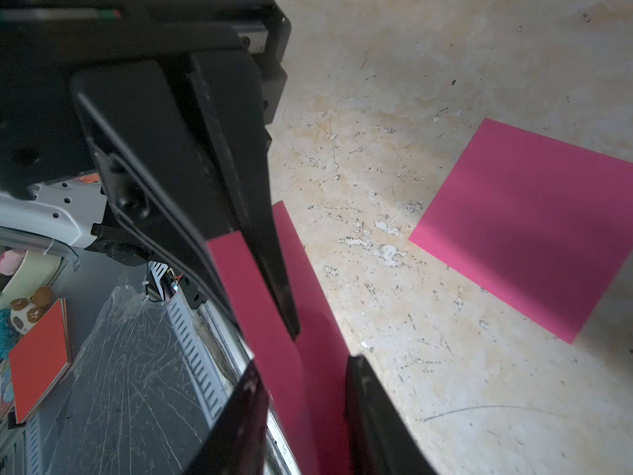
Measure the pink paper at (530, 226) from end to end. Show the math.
Actual span ~ 14.1 cm
Endpoints: (489, 291), (581, 148)
Span in pixels = sqrt((581 - 489)**2 + (291 - 148)**2) = 170 px
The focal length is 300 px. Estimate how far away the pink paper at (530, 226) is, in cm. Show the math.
Distance = focal length * actual span / span in pixels = 300 * 14.1 / 170 = 24.9 cm
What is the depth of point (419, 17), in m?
0.395
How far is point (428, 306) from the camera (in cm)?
28.2
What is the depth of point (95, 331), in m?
0.549
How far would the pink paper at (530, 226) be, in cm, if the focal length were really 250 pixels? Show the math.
Distance = focal length * actual span / span in pixels = 250 * 14.1 / 170 = 20.7 cm
